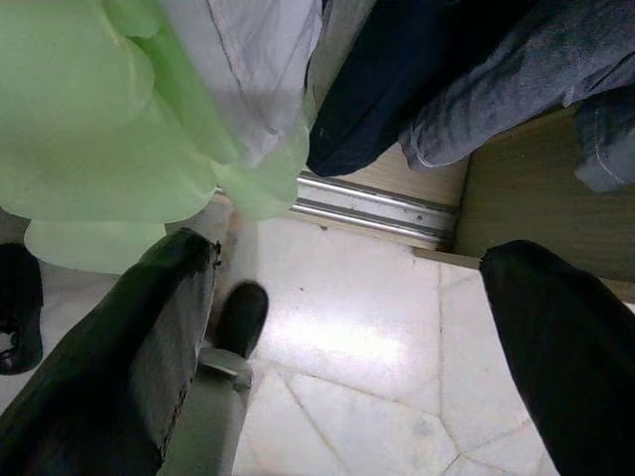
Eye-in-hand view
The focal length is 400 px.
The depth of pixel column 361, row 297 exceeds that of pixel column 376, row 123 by 432 millimetres.
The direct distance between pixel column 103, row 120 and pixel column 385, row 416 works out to 696 millimetres.
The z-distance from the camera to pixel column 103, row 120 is 160 millimetres.
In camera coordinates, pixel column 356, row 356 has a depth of 703 millimetres.
